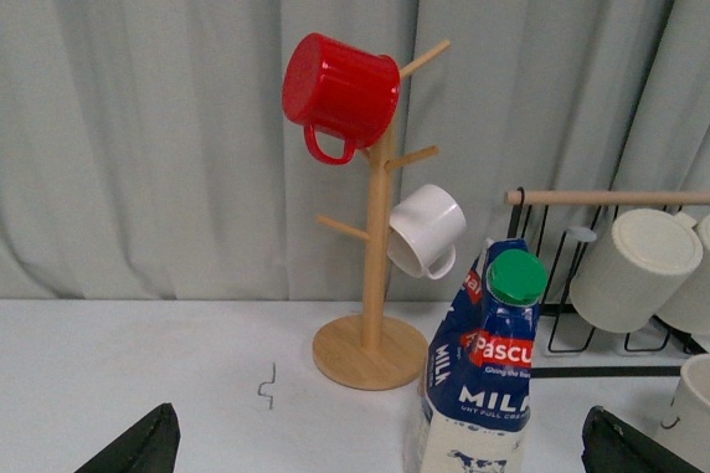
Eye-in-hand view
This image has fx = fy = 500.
Grasp planning: width of the green cap? Answer in a sentence. A grasp on the green cap requires a jaw opening of about 3 cm.
Of the cup at (427, 222) and the green cap, which has the smaller depth? Answer in a sentence. In the comparison between the cup at (427, 222) and the green cap, the closer to the camera is the green cap.
Distance from the cup at (427, 222) to the green cap at (518, 276)? Answer in a sentence. The Euclidean distance from the green cap at (518, 276) to the cup at (427, 222) measures 20 cm.
